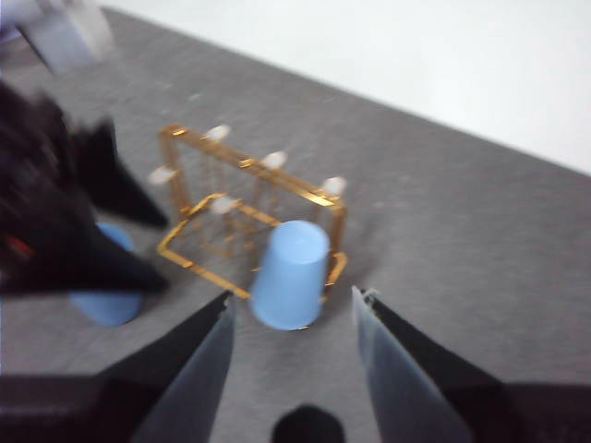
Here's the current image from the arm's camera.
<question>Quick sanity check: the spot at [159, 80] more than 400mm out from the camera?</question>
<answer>Yes.</answer>
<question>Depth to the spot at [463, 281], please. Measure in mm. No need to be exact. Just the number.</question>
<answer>575</answer>
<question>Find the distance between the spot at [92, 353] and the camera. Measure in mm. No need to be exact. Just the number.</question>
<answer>462</answer>
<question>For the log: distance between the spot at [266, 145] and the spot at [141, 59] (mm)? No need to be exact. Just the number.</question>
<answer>347</answer>
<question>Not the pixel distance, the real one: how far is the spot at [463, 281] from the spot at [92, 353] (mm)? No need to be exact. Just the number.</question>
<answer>471</answer>
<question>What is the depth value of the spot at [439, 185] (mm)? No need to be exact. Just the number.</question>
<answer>693</answer>
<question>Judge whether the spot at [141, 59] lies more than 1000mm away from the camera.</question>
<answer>No.</answer>
